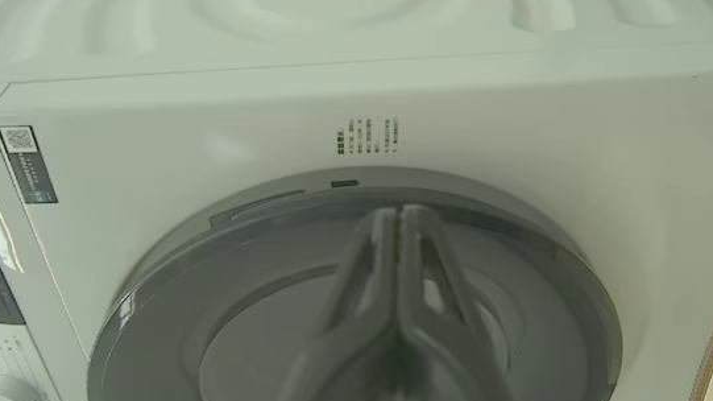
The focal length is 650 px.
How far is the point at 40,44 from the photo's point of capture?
445mm

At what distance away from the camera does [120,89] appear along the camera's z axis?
396mm

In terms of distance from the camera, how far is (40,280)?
44.9 cm

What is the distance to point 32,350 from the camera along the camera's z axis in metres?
0.488

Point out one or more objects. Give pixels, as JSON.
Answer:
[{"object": "machine", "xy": [617, 108]}]

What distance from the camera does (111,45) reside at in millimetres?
440

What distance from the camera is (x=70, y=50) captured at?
43.7 cm
